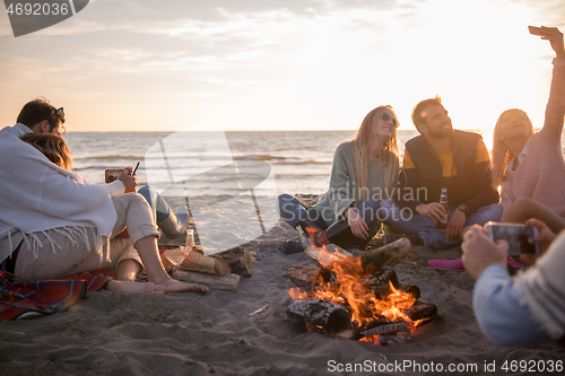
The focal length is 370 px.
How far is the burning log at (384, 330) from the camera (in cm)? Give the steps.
Opposite edges: (361, 332), (408, 326)
True size ~ 33.0 cm
Size in pixels = sqrt((408 - 361)**2 + (332 - 326)**2) = 47 px
Distance from the camera = focal length * true size / size in pixels = 370 * 33.0 / 47 = 259.8 cm
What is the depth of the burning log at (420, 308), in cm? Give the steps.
Opposite edges: (413, 320), (431, 302)
True size ~ 19.0 cm
Size in pixels = sqrt((431 - 413)**2 + (320 - 302)**2) = 25 px
Distance from the camera = focal length * true size / size in pixels = 370 * 19.0 / 25 = 281.2 cm
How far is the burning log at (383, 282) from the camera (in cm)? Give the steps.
Opposite edges: (370, 290), (395, 272)
True size ~ 24.4 cm
Size in pixels = sqrt((395 - 370)**2 + (290 - 272)**2) = 31 px
Distance from the camera = focal length * true size / size in pixels = 370 * 24.4 / 31 = 291.2 cm
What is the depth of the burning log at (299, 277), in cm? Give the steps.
Opposite edges: (284, 272), (315, 279)
True size ~ 31.2 cm
Size in pixels = sqrt((315 - 284)**2 + (279 - 272)**2) = 32 px
Distance from the camera = focal length * true size / size in pixels = 370 * 31.2 / 32 = 360.8 cm
